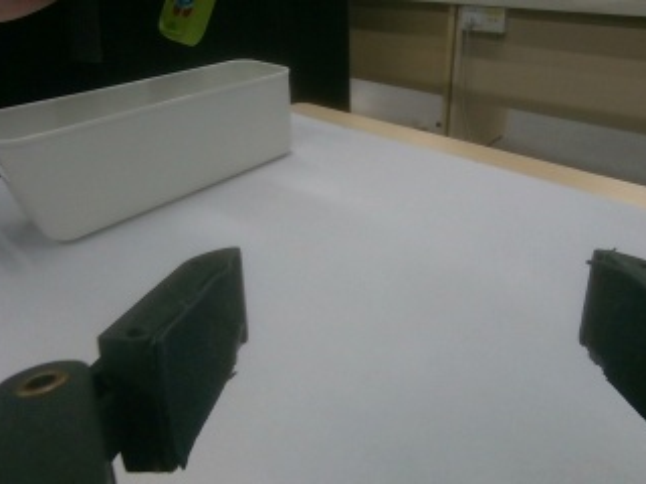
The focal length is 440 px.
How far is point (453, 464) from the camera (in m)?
0.21
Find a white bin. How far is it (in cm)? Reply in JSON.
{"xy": [103, 152], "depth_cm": 35.6}
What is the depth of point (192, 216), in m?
0.40
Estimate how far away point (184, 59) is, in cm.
109.9
